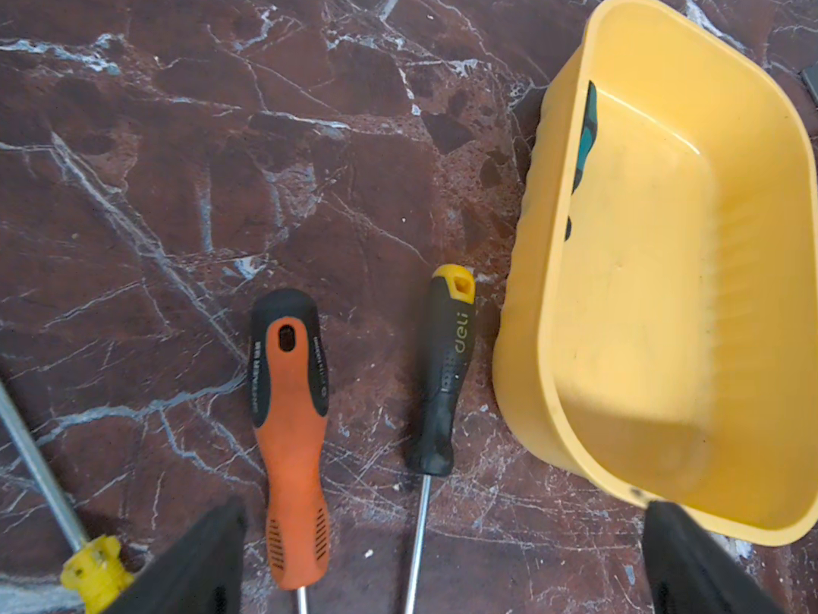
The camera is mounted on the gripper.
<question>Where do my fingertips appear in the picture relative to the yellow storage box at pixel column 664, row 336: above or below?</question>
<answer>below</answer>
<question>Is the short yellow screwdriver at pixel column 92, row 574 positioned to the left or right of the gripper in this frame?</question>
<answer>left</answer>
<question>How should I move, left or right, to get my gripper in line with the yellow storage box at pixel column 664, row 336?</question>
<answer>right</answer>
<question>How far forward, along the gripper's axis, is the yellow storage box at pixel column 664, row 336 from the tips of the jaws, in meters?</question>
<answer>about 0.181 m</answer>
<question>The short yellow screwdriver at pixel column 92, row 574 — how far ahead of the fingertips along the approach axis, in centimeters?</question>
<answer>about 3.9 cm</answer>
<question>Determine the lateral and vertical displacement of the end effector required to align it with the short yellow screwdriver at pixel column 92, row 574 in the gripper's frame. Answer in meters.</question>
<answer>0.113 m to the left, 0.076 m down</answer>
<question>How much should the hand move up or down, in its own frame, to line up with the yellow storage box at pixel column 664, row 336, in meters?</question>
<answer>0.095 m down</answer>
